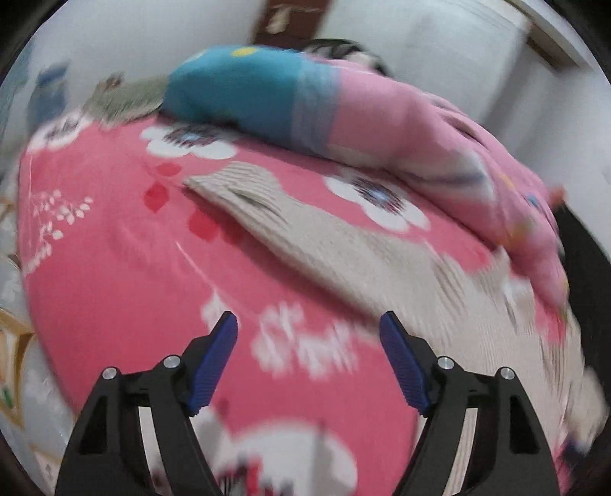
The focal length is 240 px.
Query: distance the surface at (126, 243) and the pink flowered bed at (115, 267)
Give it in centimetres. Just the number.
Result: 3.6
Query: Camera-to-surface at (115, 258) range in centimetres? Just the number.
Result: 19.1
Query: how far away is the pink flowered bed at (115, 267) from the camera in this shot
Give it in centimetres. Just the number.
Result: 18.5
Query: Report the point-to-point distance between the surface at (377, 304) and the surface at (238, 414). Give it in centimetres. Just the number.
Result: 17.5
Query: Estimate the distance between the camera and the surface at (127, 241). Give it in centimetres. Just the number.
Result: 21.1
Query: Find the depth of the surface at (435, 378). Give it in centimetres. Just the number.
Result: 6.4
